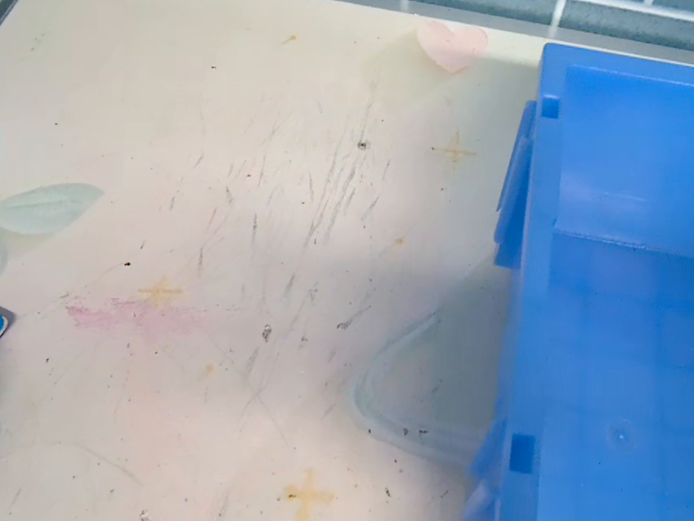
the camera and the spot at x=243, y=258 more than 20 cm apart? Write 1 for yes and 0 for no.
1
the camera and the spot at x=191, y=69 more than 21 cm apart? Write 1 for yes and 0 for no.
1
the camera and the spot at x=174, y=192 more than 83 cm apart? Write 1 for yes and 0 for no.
0
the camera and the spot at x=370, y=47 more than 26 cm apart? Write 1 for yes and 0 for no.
1
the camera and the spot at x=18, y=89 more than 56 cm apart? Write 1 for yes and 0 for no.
0
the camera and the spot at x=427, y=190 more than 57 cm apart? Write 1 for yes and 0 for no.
0
